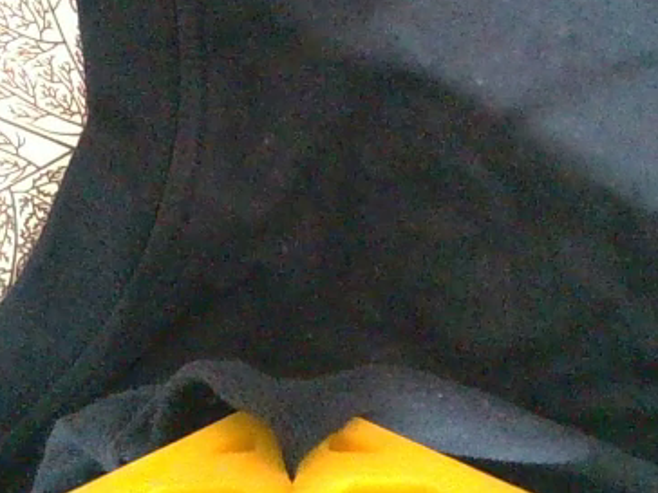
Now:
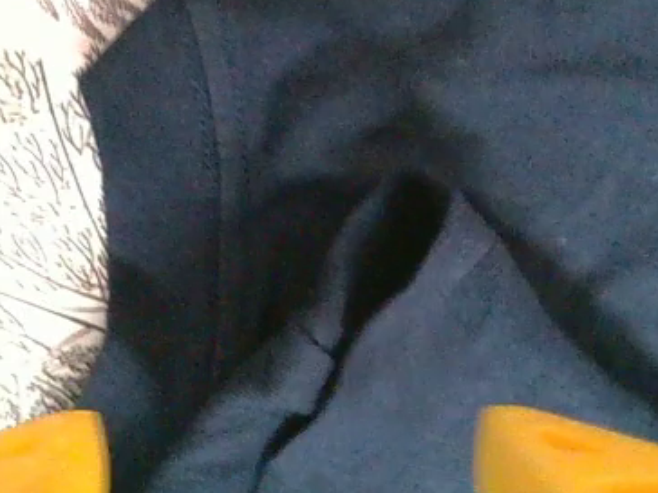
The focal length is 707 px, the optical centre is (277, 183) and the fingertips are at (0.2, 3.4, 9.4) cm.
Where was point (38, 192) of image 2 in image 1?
[25, 30]
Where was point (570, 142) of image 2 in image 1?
out of view
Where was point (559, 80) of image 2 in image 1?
out of view
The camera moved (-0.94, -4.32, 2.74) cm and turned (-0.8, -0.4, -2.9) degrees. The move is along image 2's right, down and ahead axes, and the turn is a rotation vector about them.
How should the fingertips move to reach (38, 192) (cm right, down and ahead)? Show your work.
In image 1: (25, 30)
Lens distortion: small
Without the rotation = (25, 30) rotated by (0.8, 0.4, 2.9) degrees = (38, 8)
Parallax in y = 8 - 192 = -184 px
Pixels from centre = 8 - 183 = -175 px
Depth = (focal length * move down - pixels from centre * move ahead) / parallax = (707 * (-4.32) - (-175) * 2.74) / (-184) = (-3054.24 - (-479.5)) / (-184) = -2574.74 / (-184) = 14.0 cm
Right of the camera = (x - centre x) * depth / focal length = (38 - 277) * 14.0 / 707 = -4.7 cm
Down from the camera = (y - centre y) * depth / focal length = (192 - 183) * 14.0 / 707 = 0.2 cm
Offset = (right, down, depth) - fingertips = (-4.7, 0.2, 14.0) - (0.2, 3.4, 9.4) = (-4.9, -3.2, 4.6) cm
Between the fingers? no
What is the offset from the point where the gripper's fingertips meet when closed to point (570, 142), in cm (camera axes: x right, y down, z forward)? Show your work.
In image 1: out of view, so can't triangulate
Depth ≈ 17.2 cm
Right of the camera = (x - centre x) * depth / focal length = (570 - 277) * 17.2 / 707 = 7.1 cm
Down from the camera = (y - centre y) * depth / focal length = (142 - 183) * 17.2 / 707 = -1.0 cm
Offset = (right, down, depth) - fingertips = (7.1, -1.0, 17.2) - (0.2, 3.4, 9.4) = (6.9, -4.4, 7.8) cm
Between the fingers? no
